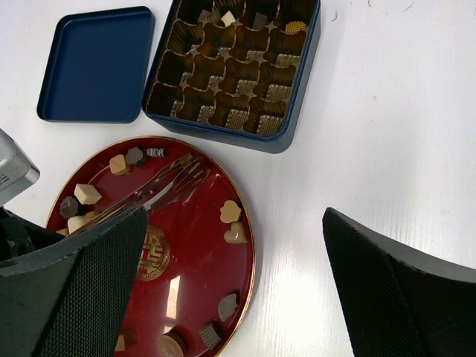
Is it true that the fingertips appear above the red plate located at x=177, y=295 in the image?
Yes.
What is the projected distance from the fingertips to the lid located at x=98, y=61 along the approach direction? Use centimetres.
About 35.9 centimetres along the axis.
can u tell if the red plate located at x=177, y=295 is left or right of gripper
The answer is left.
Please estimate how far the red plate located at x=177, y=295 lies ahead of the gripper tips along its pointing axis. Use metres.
Roughly 0.036 metres ahead of the tips.
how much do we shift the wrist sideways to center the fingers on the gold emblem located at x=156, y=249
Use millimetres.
Approximately 104 millimetres left.
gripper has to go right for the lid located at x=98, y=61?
No
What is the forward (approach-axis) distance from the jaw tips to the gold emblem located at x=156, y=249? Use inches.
Approx. 3.5 inches.
